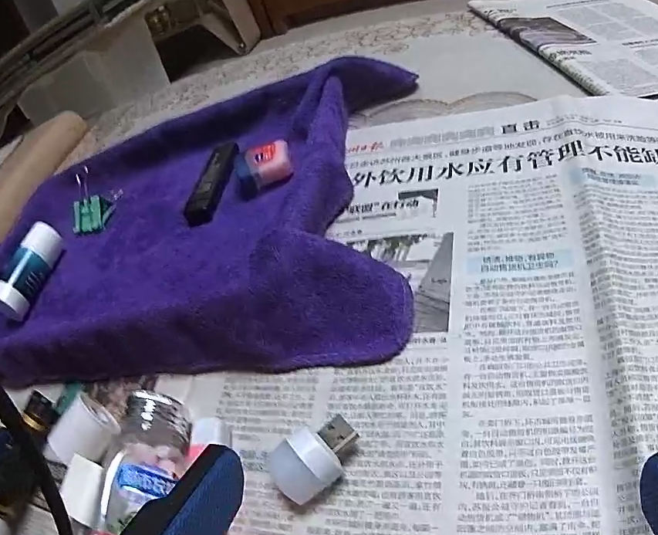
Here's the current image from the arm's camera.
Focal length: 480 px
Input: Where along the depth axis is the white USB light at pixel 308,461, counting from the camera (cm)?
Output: Approx. 15.2 cm.
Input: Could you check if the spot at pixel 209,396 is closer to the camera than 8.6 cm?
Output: No.
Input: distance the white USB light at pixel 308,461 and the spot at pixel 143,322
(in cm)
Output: Approx. 10.8 cm.
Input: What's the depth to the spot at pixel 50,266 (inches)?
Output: Approx. 13.6 in.
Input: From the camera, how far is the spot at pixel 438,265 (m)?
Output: Approx. 0.215 m.
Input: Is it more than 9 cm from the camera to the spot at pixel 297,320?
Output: Yes.
